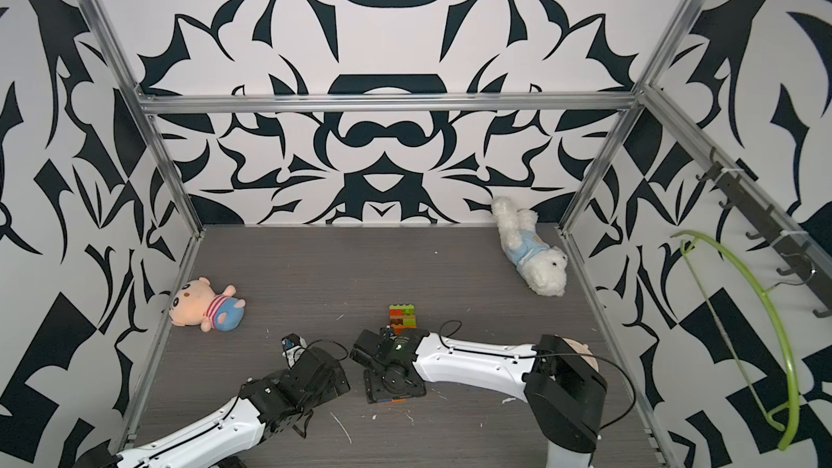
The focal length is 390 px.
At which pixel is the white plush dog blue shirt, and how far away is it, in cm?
(542, 264), 102.0 cm
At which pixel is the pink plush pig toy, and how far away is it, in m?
(193, 302), 0.949 m
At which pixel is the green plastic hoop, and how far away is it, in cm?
(685, 245), 80.4 cm
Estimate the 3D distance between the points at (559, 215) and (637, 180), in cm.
29.8
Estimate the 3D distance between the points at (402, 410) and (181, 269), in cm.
78.2
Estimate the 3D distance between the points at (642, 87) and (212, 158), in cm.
108.6
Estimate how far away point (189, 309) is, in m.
0.95
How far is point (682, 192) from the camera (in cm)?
83.2
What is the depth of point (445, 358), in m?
0.57
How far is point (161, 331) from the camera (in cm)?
105.1
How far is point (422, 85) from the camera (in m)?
0.94
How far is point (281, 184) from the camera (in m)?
1.14
